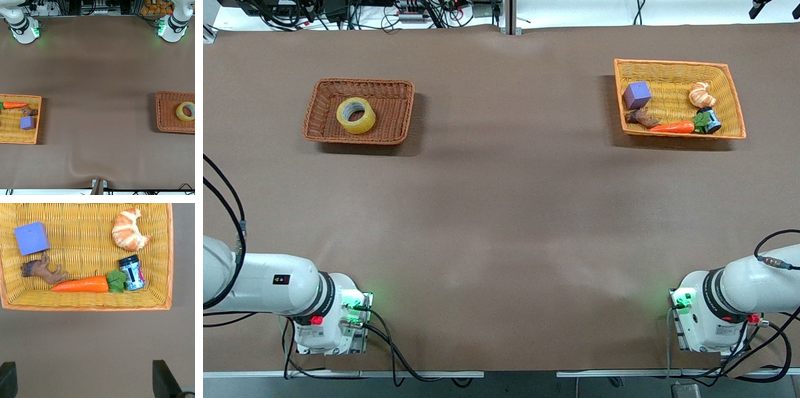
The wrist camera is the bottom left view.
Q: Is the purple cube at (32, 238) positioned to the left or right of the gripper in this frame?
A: left
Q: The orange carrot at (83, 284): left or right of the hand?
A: left
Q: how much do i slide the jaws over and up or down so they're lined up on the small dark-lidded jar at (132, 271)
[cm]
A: right 8.7 and up 3.4
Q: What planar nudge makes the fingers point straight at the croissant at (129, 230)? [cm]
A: right 7.9 and up 12.9
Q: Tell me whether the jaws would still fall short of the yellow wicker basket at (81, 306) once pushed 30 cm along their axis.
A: yep
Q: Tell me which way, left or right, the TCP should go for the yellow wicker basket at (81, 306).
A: left
